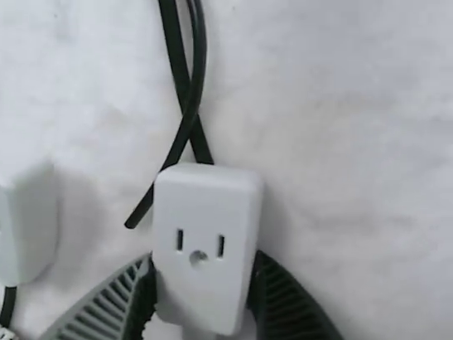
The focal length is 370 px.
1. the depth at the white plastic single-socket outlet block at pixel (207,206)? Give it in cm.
9.9 centimeters.
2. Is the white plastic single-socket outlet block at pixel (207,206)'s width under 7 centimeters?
Yes.
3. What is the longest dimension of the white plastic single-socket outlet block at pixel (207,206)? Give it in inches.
1.9 inches.
